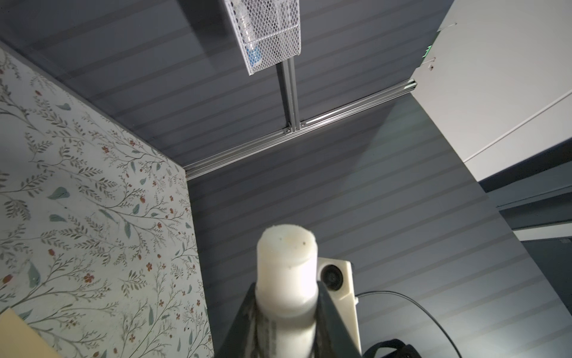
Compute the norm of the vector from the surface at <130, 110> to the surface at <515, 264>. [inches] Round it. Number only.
43
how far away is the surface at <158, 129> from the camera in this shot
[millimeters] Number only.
586
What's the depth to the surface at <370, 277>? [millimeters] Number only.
598
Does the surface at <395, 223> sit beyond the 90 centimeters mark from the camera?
Nope
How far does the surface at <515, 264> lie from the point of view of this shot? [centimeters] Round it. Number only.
56
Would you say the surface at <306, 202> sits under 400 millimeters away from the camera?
Nope
